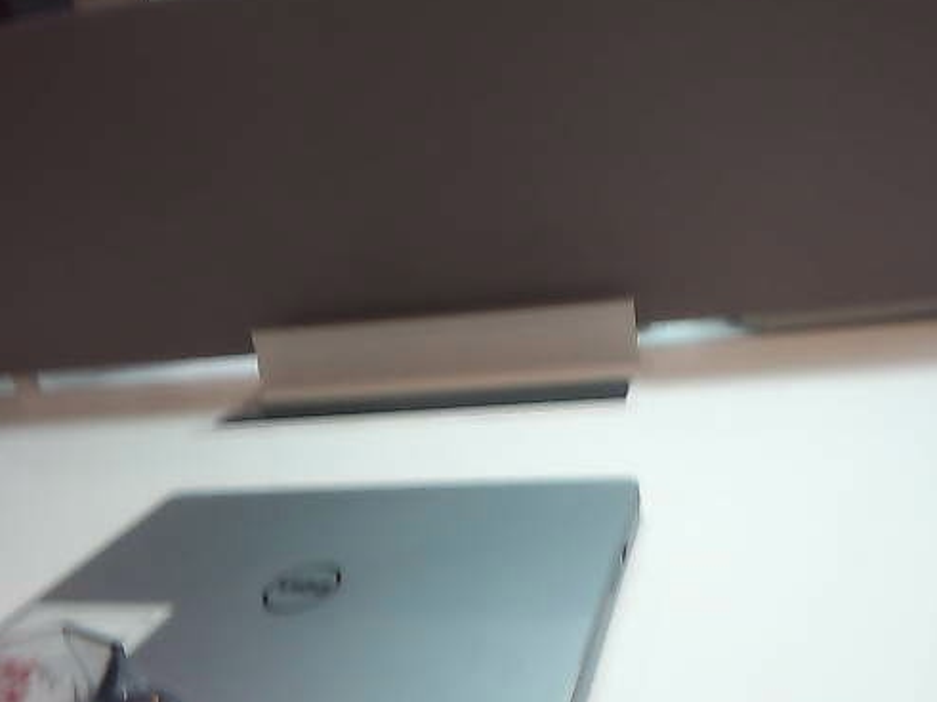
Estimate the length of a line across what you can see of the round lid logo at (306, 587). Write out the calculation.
Physical span ≈ 4.4 cm
Edges: (259, 600), (344, 577)
Span in the image = √((344 − 259)² + (600 − 577)²) = 88 px
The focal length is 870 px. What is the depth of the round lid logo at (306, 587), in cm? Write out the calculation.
Depth = focal length × physical span / span in the image = 870 × 4.4 / 88 = 43.5 cm
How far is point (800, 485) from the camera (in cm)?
52.2
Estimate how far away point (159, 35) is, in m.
0.738
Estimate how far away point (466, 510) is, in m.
0.506
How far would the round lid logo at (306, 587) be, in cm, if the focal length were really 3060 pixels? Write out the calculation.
Depth = focal length × physical span / span in the image = 3060 × 4.4 / 88 = 153.0 cm
